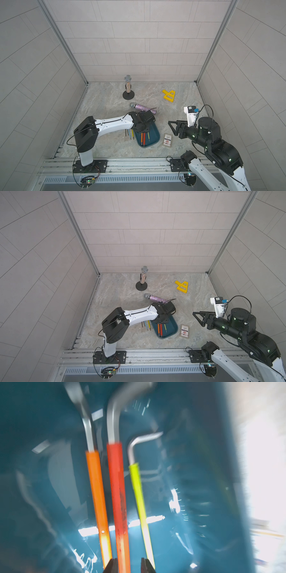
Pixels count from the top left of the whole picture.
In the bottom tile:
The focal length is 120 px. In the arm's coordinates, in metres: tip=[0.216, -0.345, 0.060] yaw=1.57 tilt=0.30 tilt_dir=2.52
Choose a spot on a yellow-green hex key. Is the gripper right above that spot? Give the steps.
Yellow-green hex key: at (139, 497)
Spot straight below the gripper: (126, 534)
Error right in the image ≈ 0.015 m
Error up in the image ≈ 0.037 m
Image right, in the arm's axes = (cos(yaw), sin(yaw)) = (cos(1.57), sin(1.57)) = (0.001, 1.000)
Image up, in the arm's axes = (-sin(yaw), cos(yaw)) = (-1.000, 0.001)
Move = error right · image right + error up · image up = 0.015 · (0.001, 1.000) + 0.037 · (-1.000, 0.001) = (-0.037, 0.015) m
New position = tip + move = (0.216, -0.345) + (-0.037, 0.015) = (0.179, -0.330) m
Length of the move = √((-0.037)² + 0.015²) = 0.040 m
Lined up (within 0.02 m)? 0.040 ≥ 0.02, so no
